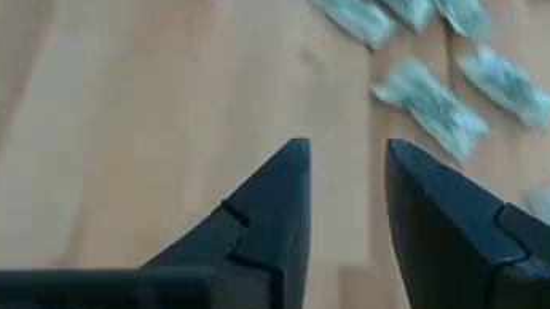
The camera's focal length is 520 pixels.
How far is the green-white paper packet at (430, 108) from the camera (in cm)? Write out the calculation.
Physical span ≈ 5.7 cm
Opposite edges: (390, 72), (473, 147)
Span in pixels = √((473 - 390)² + (147 - 72)²) = 112 px
Distance from the camera = focal length · physical span / span in pixels = 520 · 5.7 / 112 = 26.5 cm
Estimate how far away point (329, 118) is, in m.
0.27
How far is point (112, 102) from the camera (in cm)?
26.5
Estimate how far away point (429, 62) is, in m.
0.29
